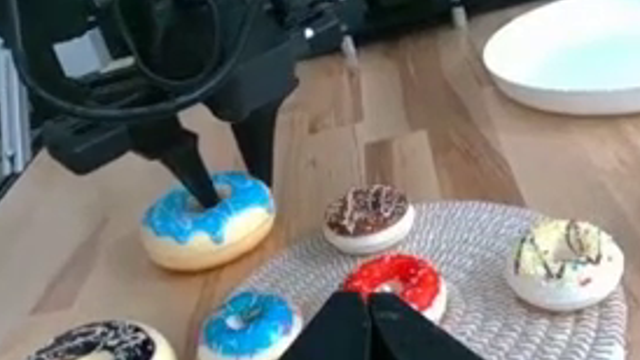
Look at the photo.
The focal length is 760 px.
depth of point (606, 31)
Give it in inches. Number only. 22.6
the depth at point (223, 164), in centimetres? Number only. 57.0
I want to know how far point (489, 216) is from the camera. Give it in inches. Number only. 15.7
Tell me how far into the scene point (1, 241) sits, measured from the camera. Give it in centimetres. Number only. 56.3
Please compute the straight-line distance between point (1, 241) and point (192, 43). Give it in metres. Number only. 0.285
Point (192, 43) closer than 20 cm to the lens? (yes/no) no
